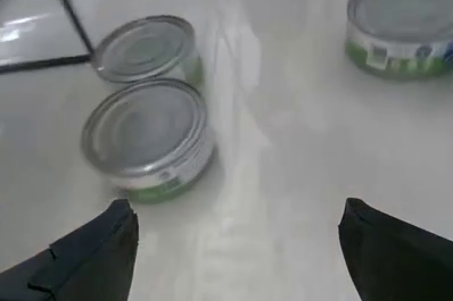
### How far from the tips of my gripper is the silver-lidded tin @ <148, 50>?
0.22 m away.

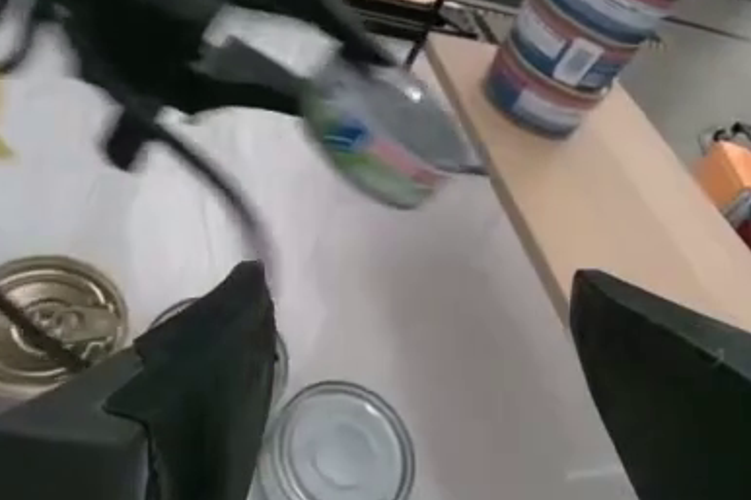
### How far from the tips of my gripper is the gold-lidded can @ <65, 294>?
0.30 m away.

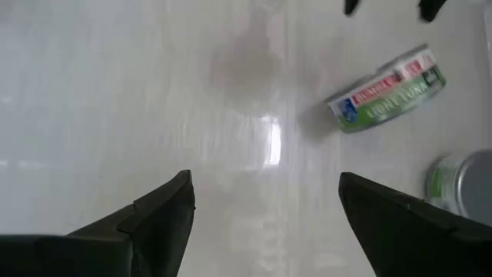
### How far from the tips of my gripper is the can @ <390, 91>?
0.12 m away.

